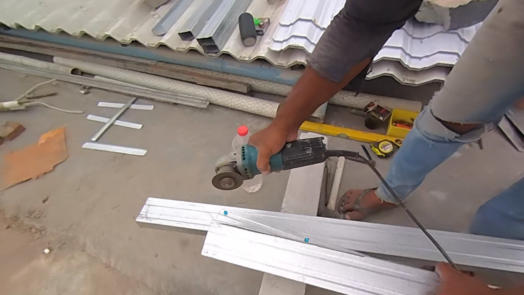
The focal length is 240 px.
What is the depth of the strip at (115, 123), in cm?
125.5
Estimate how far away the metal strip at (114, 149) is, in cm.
113.9
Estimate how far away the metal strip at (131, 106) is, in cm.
133.0
